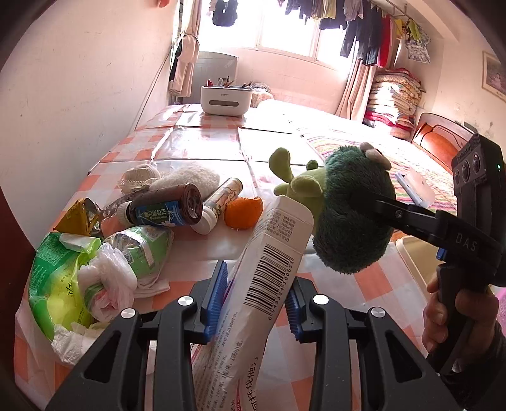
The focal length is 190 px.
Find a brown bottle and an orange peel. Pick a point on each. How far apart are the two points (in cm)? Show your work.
Brown bottle: pixel (164, 210), depth: about 17.6 cm
Orange peel: pixel (243, 212), depth: about 23.9 cm
Difference across the image: about 7.5 cm
Depth difference = 23.9 - 17.6 = 6.3 cm
Straight-line distance = sqrt(difference across the image^2 + depth difference^2) = sqrt(7.5^2 + 6.3^2) = 9.8 cm
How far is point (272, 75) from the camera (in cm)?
207.8
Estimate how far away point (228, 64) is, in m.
1.529
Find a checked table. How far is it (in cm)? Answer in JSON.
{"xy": [202, 149], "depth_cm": 42.1}
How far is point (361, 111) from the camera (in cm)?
215.3
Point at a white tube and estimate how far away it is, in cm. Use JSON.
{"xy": [218, 202], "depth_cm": 23.8}
